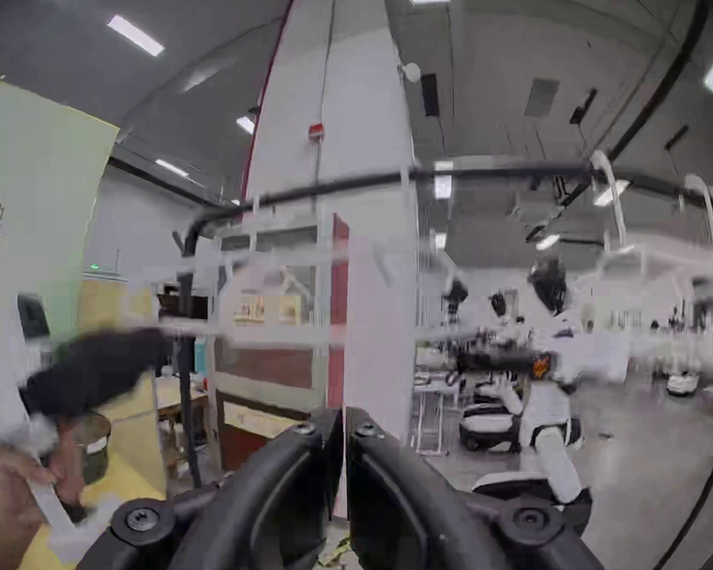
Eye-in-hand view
Prompt: Where along the depth axis is the spot at pixel column 454, row 224, counting from the camera?
Response: Approximately 5.29 m.

Prompt: Tell me how far into the scene the spot at pixel column 400, row 425 sits, measured from the camera.
Response: Roughly 1.15 m from the viewpoint.

Prompt: What's the distance to the spot at pixel column 425, row 107 from the camera position?
Response: Estimated at 3.83 m.

Prompt: is the spot at pixel column 296, row 411 closer than 0.8 m to the camera
Write 1 for yes and 0 for no.
Response: 0

Prompt: What's the length of the vector from the spot at pixel column 138, row 202 to the spot at pixel column 425, row 107?
Response: My estimate is 5.48 m.

Prompt: What's the distance from my viewpoint to the spot at pixel column 319, row 243?
Response: Estimated at 1.13 m.

Prompt: Could you work out the distance between the spot at pixel column 454, row 224 and the spot at pixel column 211, row 84?
Response: Estimated: 5.17 m.

Prompt: Camera distance of the spot at pixel column 211, row 84?
Response: About 3.01 m.

